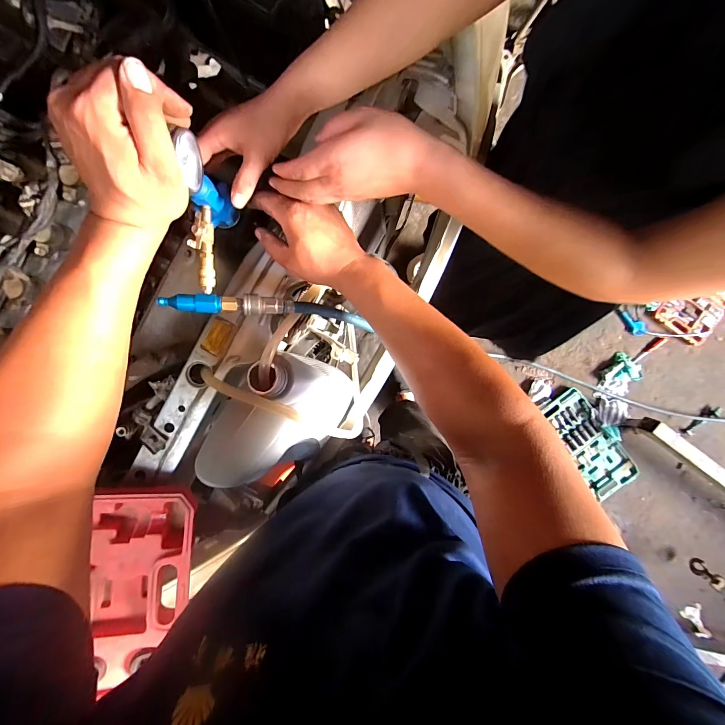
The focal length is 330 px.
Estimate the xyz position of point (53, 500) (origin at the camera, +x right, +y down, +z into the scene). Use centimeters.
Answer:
(-23.2, 10.3, 24.5)

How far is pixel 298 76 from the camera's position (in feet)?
1.075

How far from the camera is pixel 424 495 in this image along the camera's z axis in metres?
0.422

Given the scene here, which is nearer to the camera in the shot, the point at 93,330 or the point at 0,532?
the point at 0,532

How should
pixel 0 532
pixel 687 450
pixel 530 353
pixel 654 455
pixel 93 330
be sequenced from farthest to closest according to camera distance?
pixel 654 455 > pixel 687 450 > pixel 530 353 > pixel 93 330 > pixel 0 532

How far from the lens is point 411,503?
0.403 meters

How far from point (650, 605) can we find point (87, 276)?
47.6cm

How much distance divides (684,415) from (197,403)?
6.288 feet

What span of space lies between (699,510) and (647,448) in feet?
1.391

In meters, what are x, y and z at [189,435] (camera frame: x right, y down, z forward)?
(-0.252, 0.106, 0.478)

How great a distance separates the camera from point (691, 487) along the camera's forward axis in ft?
4.805

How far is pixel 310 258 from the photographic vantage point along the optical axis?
1.215 ft

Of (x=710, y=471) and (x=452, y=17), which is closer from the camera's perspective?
(x=452, y=17)

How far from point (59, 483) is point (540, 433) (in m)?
0.395

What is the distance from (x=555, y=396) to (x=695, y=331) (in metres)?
0.585

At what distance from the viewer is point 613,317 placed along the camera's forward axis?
1.328 metres

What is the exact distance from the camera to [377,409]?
145.2 centimetres

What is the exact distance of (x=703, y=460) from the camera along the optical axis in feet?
4.160

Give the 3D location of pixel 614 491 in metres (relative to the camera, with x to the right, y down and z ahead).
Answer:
(1.142, 0.587, 1.480)

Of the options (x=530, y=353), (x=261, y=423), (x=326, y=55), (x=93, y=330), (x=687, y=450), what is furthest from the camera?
(x=687, y=450)

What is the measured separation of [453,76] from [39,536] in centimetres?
70.7

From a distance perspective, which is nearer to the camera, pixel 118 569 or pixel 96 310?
pixel 96 310

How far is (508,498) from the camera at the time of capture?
27.0 cm
